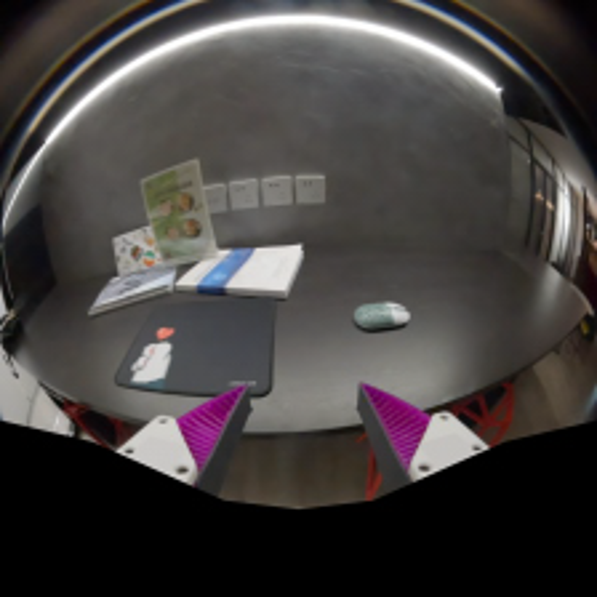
Question: need distance the upright printed card @ 177,206 to the pale grey-green mouse @ 385,315
Options: 105.3 cm | 36.6 cm | 178.7 cm | 62.0 cm
Answer: 62.0 cm

Question: How much greater is the camera distance to the upright printed card @ 177,206 than to the dark mouse mat @ 209,342?
Options: 19.2 cm | 10.5 cm
Answer: 19.2 cm

Question: From the camera's point of view, which is nearer: the grey table @ 401,361 or the pale grey-green mouse @ 385,315?
Options: the grey table | the pale grey-green mouse
Answer: the grey table

Question: What's the camera depth reading for pixel 470,273?
Options: 59.4 cm | 27.3 cm
Answer: 59.4 cm

